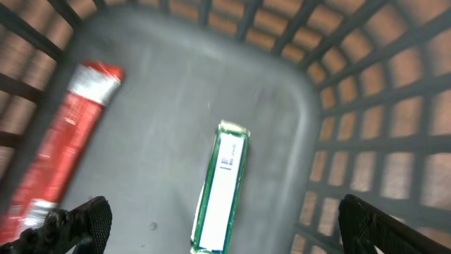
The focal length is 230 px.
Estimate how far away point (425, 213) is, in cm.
10.5
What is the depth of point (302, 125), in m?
0.216
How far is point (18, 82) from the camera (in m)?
0.169
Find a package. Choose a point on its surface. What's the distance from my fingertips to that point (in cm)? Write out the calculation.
Where the fingertips would meet: at (223, 208), depth ≈ 9.5 cm
Package: at (220, 192), depth ≈ 19.0 cm
Forward = object depth - fingertip depth = 19.0 - 9.5 = 9.5 cm
Right of the fingertips ≈ -0.4 cm
Down from the fingertips ≈ 2.0 cm
Distance = sqrt(forward^2 + right^2 + down^2) = sqrt(9.5^2 + (-0.4)^2 + 2.0^2) = 9.7 cm
